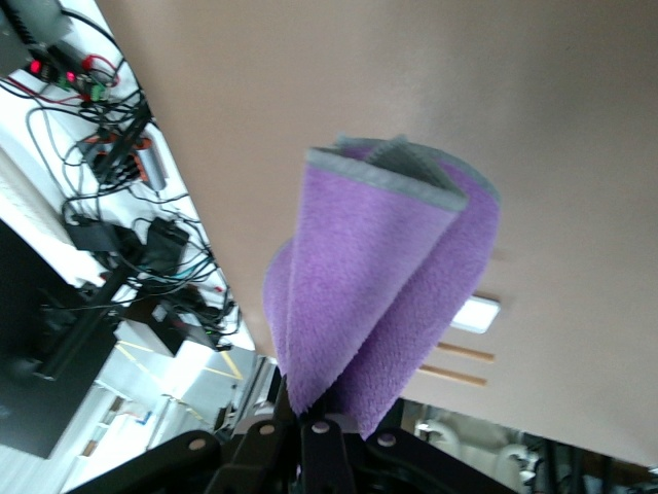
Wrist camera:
How much distance separates the camera from the spot at [45, 419] (inches)? Answer in JSON. -> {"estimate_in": 33.5}
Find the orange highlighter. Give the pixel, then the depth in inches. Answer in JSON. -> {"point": null, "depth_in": null}
please estimate depth for the towel at [380, 298]
In inches, please. Answer in JSON. -> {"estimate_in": 5.1}
Guess how far the spot at [142, 204] is from the lens. In inches, please. Answer in JSON. -> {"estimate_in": 31.0}
